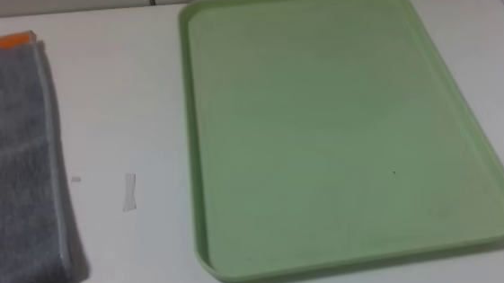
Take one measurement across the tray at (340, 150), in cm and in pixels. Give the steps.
Physical size ≈ 25.5 cm
Opposite edges: (189, 146), (465, 102)
Size in pixels = √((465 − 189)² + (146 − 102)²) = 279 px
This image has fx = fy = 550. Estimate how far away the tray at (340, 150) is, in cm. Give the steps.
Distance from the camera = focal length × physical size / size in pixels = 550 × 25.5 / 279 = 50.3 cm
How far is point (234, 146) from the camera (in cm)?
48.6
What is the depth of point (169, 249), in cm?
42.5
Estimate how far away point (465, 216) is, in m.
0.437
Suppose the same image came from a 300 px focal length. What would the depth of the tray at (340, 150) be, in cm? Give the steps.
Distance from the camera = focal length × physical size / size in pixels = 300 × 25.5 / 279 = 27.4 cm
